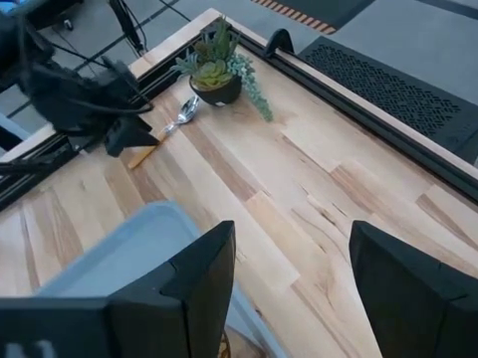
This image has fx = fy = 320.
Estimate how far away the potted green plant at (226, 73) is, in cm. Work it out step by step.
Real span ≈ 20.4 cm
Opposite edges: (197, 41), (269, 120)
Span in pixels = √((269 − 197)² + (120 − 41)²) = 107 px
Distance from the camera = focal length × real span ÷ span in pixels = 320 × 20.4 ÷ 107 = 61.0 cm
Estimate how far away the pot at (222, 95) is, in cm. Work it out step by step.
Real span ≈ 8.6 cm
Opposite edges: (195, 93), (240, 90)
Span in pixels = √((240 − 195)² + (93 − 90)²) = 45 px
Distance from the camera = focal length × real span ÷ span in pixels = 320 × 8.6 ÷ 45 = 61.2 cm
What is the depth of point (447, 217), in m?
0.413
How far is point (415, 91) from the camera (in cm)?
86.3
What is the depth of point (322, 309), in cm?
40.1
